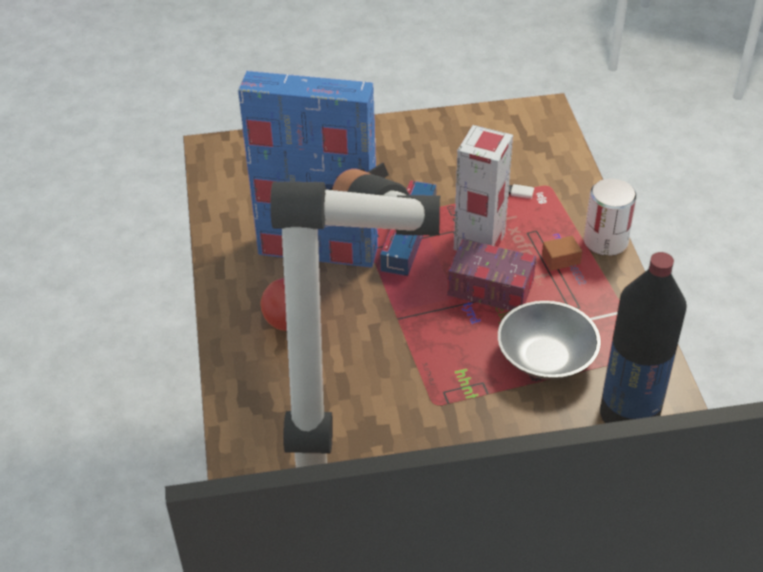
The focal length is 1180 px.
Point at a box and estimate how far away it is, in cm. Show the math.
Location: (483, 187)
Endpoints: (456, 187), (507, 191)
Size in the image = √((507 − 456)² + (191 − 187)²) = 51 px
True size ≈ 8.5 cm
Distance = focal length × true size ÷ size in the image = 1180 × 8.5 ÷ 51 = 196.7 cm
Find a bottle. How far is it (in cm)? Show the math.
Location: (644, 343)
Endpoints: (613, 333), (677, 345)
Size in the image = √((677 − 613)² + (345 − 333)²) = 65 px
True size ≈ 8.5 cm
Distance = focal length × true size ÷ size in the image = 1180 × 8.5 ÷ 65 = 154.3 cm
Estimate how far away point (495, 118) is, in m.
2.222
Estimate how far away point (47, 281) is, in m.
2.997
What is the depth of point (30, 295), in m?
2.964
